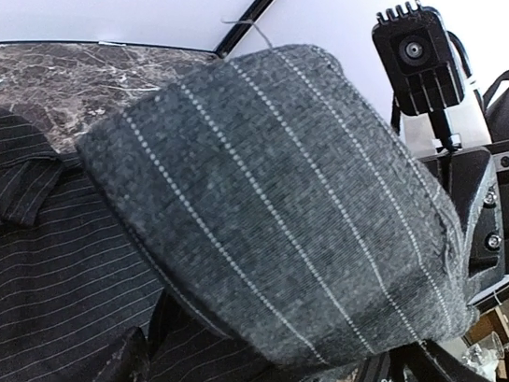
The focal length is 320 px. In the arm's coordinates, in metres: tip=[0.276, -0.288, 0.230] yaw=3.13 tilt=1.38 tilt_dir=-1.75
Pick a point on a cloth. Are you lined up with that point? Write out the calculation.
Cloth: pixel (277, 252)
Going straight down, the gripper lands at: (270, 344)
Offset right in the picture: about -0.033 m (as if seen from straight overhead; perspective puts the point's pixel right of the landing spot)
Offset up in the picture: about -0.003 m
Picture right, in the arm's axes = (cos(yaw), sin(yaw)) = (cos(3.13), sin(3.13)) = (-1.000, 0.012)
Picture up, in the arm's axes = (-sin(yaw), cos(yaw)) = (-0.012, -1.000)
Move = offset right * picture right + offset up * picture up = -0.033 * (-1.000, 0.012) + (-0.003) * (-0.012, -1.000) = (0.033, 0.003) m
Target = tip + move = (0.276, -0.288) + (0.033, 0.003) = (0.309, -0.285) m
Distance to move = sqrt(0.033^2 + 0.003^2) = 0.033 m
Lined up (within 0.02 m)? 0.033 >= 0.02, so no
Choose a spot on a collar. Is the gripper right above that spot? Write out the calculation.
Collar: pixel (16, 164)
Going straight down, the gripper lands at: (270, 344)
Offset right in the picture: about -0.161 m
Offset up in the picture: about 0.160 m
Picture right, in the arm's axes = (cos(yaw), sin(yaw)) = (cos(3.13), sin(3.13)) = (-1.000, 0.012)
Picture up, in the arm's axes = (-sin(yaw), cos(yaw)) = (-0.012, -1.000)
Move = offset right * picture right + offset up * picture up = -0.161 * (-1.000, 0.012) + 0.160 * (-0.012, -1.000) = (0.159, -0.162) m
Target = tip + move = (0.276, -0.288) + (0.159, -0.162) = (0.435, -0.450) m
Distance to move = sqrt(0.159^2 + (-0.162)^2) = 0.227 m
Lined up (within 0.02 m)? 0.227 >= 0.02, so no
